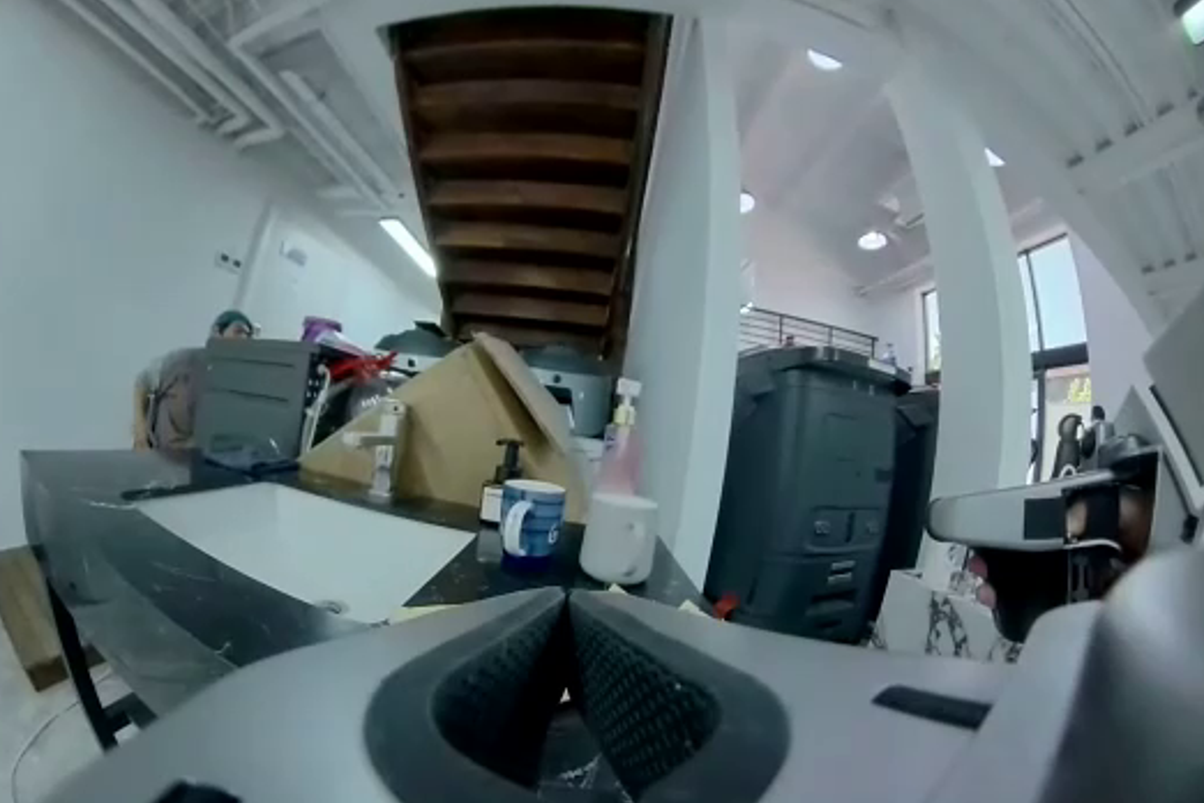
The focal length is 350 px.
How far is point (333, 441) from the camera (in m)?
0.64
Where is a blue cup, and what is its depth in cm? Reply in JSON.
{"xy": [533, 508], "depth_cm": 37.6}
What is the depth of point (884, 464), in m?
0.82
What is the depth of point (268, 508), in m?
0.40
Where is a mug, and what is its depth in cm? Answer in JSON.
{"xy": [619, 541], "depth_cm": 35.8}
